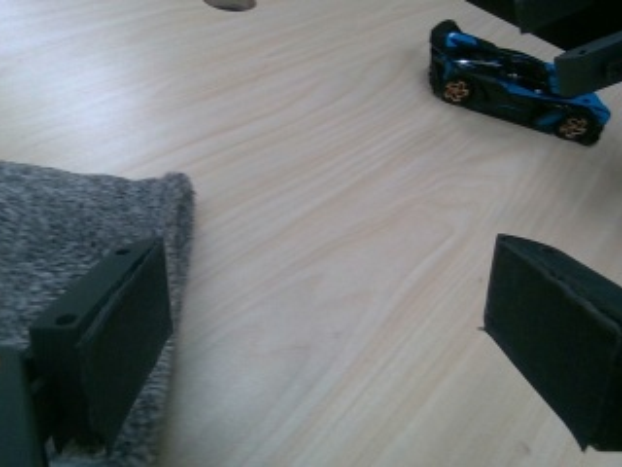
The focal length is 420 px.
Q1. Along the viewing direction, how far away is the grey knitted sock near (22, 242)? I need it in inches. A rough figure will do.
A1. 6 in

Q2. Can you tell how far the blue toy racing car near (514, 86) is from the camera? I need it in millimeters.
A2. 313 mm

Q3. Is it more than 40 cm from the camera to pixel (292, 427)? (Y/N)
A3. N

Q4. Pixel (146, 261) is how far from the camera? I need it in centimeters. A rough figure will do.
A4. 9 cm

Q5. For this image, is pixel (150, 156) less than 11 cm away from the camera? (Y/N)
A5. N

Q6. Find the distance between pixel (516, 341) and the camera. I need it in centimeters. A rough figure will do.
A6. 9 cm

